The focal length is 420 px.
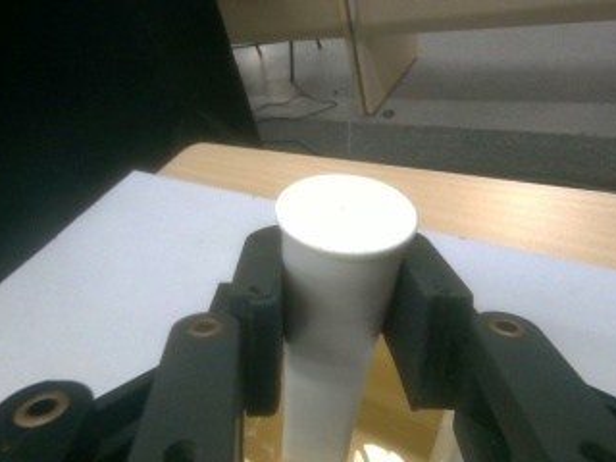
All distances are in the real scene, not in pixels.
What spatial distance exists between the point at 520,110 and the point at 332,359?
1.78 metres

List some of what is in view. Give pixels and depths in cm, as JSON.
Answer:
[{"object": "white cylinder", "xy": [339, 289], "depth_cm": 8.1}]

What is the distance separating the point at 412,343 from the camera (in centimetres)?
7.9

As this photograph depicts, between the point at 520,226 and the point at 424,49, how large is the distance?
6.920ft

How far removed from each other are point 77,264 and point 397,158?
4.358ft

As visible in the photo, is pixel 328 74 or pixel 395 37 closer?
pixel 395 37

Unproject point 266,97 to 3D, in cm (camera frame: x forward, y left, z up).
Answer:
(221.1, 22.1, 71.0)

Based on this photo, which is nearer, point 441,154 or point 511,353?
point 511,353

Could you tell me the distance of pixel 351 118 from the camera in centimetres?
184.1

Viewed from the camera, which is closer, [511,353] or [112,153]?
[511,353]

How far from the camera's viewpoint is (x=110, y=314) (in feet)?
1.11

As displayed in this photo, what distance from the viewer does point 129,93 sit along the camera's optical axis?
110.4cm

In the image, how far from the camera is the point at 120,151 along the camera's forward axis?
3.575 ft

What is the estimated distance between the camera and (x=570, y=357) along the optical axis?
232 millimetres

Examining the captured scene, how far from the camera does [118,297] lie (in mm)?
351

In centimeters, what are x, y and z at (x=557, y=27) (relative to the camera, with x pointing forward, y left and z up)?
(201.7, -118.7, 97.0)

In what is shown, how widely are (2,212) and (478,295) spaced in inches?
38.81

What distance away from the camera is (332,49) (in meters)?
2.45
